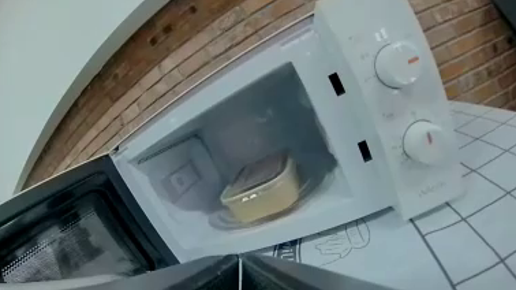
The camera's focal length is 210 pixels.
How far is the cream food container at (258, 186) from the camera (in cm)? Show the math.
Physical size ≈ 11.1 cm
Edges: (224, 206), (296, 175)
Size in pixels = √((296 − 224)² + (206 − 175)²) = 78 px
Depth = focal length × physical size / size in pixels = 210 × 11.1 / 78 = 29.9 cm
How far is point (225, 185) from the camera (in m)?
0.549
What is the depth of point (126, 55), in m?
0.747
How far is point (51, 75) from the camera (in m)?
0.703
